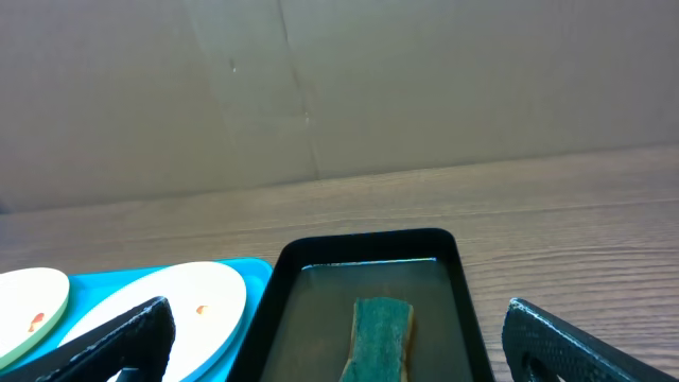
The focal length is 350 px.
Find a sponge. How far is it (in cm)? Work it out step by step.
Position in the image: (381, 333)
Edges: (352, 338), (408, 343)
Size in pixels = √((408 - 352)² + (343 - 338)²) = 56 px
True size ≈ 4.4 cm
Depth = focal length · true size / size in pixels = 350 · 4.4 / 56 = 27.5 cm
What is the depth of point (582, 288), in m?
0.317
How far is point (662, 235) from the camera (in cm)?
36.0
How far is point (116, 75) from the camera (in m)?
0.606
